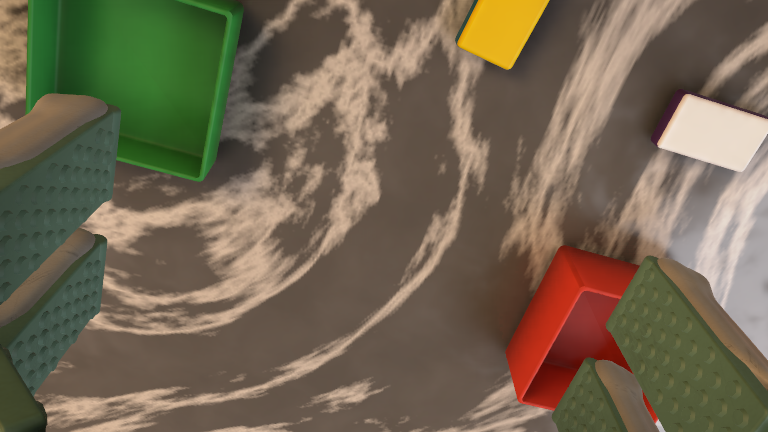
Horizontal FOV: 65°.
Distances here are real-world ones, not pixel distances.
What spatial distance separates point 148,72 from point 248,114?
60mm

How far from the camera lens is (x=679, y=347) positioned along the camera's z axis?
4.49 inches

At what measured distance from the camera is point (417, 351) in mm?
448

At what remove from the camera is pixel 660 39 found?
0.34 meters

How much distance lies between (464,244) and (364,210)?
2.82 inches

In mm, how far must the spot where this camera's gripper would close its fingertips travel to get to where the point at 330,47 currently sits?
236

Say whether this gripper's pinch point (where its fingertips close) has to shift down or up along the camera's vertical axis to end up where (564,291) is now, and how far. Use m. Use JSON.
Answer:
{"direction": "down", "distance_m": 0.033}

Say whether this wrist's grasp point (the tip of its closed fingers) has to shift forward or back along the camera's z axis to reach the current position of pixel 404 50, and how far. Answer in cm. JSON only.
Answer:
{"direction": "forward", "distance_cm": 20.8}

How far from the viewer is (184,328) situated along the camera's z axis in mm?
438

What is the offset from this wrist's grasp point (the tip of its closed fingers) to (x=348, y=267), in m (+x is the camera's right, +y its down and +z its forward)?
(-0.020, 0.021, 0.278)

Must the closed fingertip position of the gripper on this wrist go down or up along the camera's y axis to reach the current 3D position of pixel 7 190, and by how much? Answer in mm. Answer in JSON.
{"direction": "up", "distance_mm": 18}

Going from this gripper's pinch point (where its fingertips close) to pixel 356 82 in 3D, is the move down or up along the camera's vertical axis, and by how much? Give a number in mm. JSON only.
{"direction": "up", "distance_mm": 93}

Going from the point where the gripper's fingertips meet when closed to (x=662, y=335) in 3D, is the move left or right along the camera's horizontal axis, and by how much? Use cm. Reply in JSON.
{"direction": "right", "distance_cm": 5.9}

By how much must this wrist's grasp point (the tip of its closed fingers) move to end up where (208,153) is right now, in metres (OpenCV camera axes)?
(-0.095, -0.050, 0.206)

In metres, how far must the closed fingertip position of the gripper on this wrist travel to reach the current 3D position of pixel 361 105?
0.24

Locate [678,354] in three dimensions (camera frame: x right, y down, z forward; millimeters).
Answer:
(56, 26, 114)

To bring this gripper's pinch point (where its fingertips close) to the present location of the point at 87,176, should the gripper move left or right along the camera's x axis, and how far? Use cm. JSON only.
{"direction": "left", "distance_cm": 4.9}

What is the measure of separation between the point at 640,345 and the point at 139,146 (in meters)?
0.32

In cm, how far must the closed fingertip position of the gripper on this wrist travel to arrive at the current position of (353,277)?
28.4

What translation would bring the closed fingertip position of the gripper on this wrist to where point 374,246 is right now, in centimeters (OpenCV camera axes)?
(-0.2, 0.6, 27.0)
